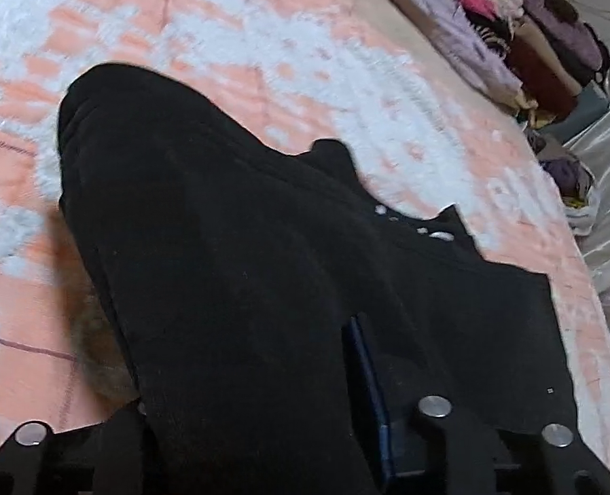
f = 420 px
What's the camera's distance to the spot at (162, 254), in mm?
98 millimetres
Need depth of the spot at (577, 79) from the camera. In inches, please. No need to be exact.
62 inches
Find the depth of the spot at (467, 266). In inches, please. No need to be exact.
11 inches
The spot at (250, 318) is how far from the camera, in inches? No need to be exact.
4 inches
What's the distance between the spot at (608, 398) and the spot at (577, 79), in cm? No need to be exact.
173 centimetres
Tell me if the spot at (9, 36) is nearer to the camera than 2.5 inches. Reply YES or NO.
NO
